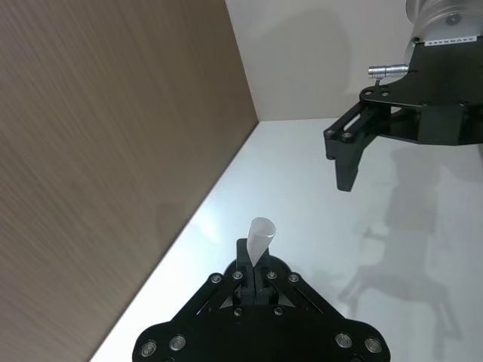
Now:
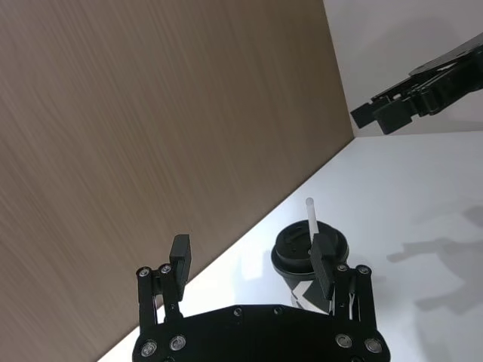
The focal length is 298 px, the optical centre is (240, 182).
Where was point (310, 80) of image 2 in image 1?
[211, 72]
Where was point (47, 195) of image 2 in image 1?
out of view
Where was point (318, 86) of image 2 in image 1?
[219, 77]
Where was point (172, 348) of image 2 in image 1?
on the gripper
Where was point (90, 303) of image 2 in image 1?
out of view
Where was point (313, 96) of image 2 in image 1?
[216, 89]
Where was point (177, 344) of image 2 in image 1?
on the gripper
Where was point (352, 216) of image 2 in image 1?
[275, 213]
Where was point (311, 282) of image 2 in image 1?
hidden
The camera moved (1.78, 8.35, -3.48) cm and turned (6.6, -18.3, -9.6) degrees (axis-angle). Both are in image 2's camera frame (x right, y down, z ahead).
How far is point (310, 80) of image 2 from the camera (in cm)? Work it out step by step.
Same point in image 1: (211, 72)
Lens distortion: small
Corrected for the turn = (211, 72) rotated by (-6.6, 18.3, 9.6) degrees = (322, 112)
Parallax in y = 112 - 80 = 32 px
Pixels from centre = 112 - 182 = -70 px
Depth = (focal length × move down - pixels from centre × move ahead) / parallax = (298 × 8.35 - (-70) × (-3.48)) / 32 = (2488.3 - 243.6) / 32 = 2244.7 / 32 = 70.1 cm
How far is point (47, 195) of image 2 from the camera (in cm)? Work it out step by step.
Same point in image 1: out of view, so can't triangulate
Depth by eye ≈ 36.6 cm
